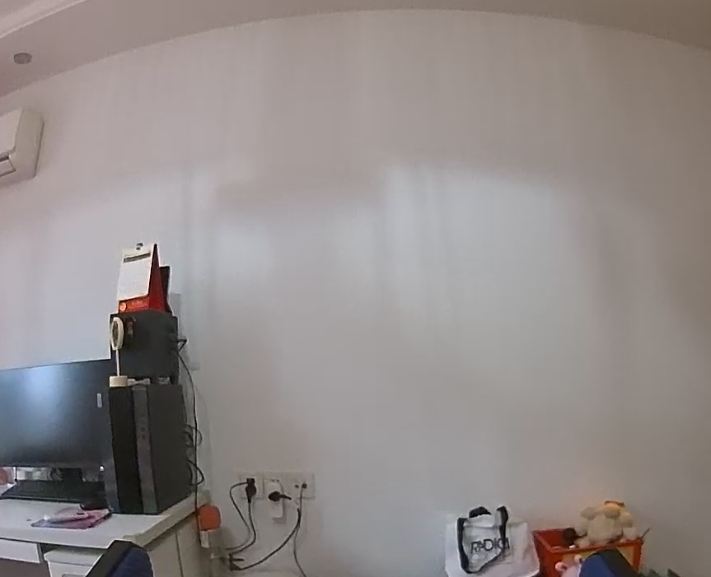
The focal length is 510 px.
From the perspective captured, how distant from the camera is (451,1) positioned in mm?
1988

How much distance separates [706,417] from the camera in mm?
1560

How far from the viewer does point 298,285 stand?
1774 mm

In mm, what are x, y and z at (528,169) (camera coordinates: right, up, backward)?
(611, 453, -1776)

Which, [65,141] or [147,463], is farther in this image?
[65,141]

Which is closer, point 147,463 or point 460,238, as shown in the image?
point 147,463

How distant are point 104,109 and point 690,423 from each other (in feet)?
8.875

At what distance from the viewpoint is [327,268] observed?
1775 mm

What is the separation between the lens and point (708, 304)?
1.631m

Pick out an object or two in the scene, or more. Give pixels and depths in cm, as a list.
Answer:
- white bag (486,552): 143.2 cm
- monitor (49,416): 163.2 cm
- white desk (30,536): 115.5 cm

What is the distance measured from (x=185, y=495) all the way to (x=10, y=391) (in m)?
0.861

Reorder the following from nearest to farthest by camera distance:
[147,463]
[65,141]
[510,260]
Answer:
[147,463], [510,260], [65,141]

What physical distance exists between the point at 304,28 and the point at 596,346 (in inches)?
66.71

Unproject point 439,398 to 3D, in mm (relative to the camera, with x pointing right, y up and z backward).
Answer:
(277, -359, -1661)

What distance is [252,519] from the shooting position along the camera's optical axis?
5.368ft

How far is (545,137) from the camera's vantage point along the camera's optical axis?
179.5cm

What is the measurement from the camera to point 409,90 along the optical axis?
187.8 cm

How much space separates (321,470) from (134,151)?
4.837 ft
